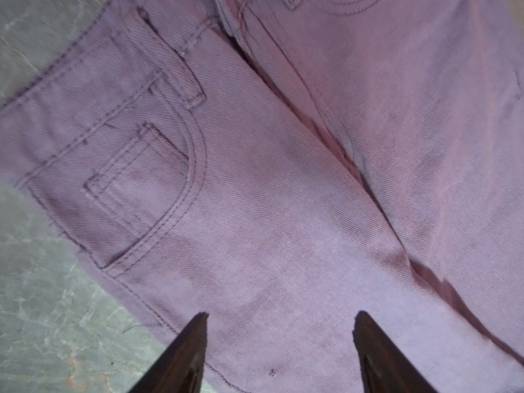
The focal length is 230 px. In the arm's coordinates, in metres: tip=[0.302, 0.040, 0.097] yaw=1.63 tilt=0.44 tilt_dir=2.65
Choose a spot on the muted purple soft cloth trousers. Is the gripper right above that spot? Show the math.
Muted purple soft cloth trousers: at (284, 162)
Spot straight below the gripper: (257, 259)
Error right in the image ≈ 0.020 m
Error up in the image ≈ 0.066 m
Image right, in the arm's axes = (cos(yaw), sin(yaw)) = (cos(1.63), sin(1.63)) = (-0.059, 0.998)
Image up, in the arm's axes = (-sin(yaw), cos(yaw)) = (-0.998, -0.059)
Move = error right · image right + error up · image up = 0.020 · (-0.059, 0.998) + 0.066 · (-0.998, -0.059) = (-0.067, 0.016) m
New position = tip + move = (0.302, 0.040) + (-0.067, 0.016) = (0.235, 0.056) m
Length of the move = √((-0.067)² + 0.016²) = 0.069 m
Lined up (within 0.02 m)? 0.069 ≥ 0.02, so no
